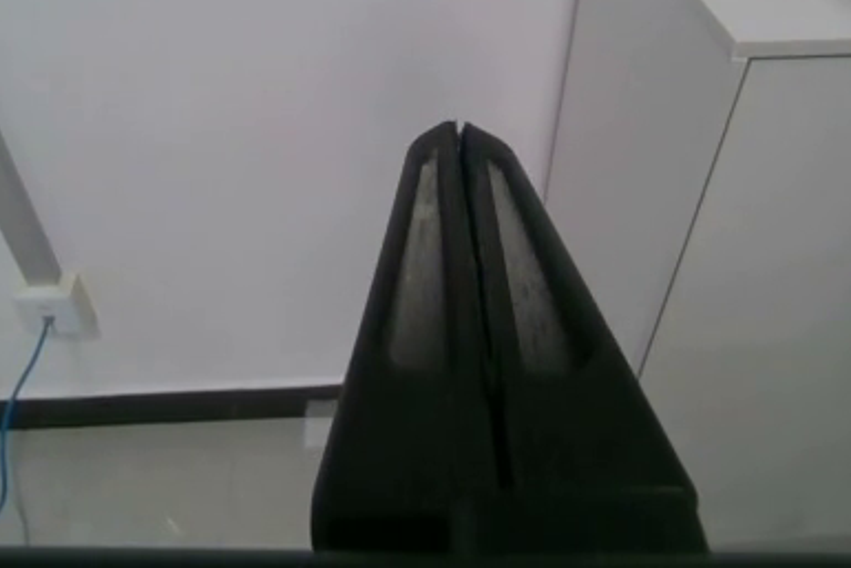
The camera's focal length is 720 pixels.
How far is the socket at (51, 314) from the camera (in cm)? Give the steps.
Real size: about 6.6 cm
Opposite edges: (25, 323), (89, 303)
Apparent size = sqrt((89 - 25)^2 + (323 - 303)^2) = 67 px
Depth = focal length * real size / apparent size = 720 * 6.6 / 67 = 70.9 cm
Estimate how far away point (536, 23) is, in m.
0.56
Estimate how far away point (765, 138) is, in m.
0.34
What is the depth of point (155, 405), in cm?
80.9
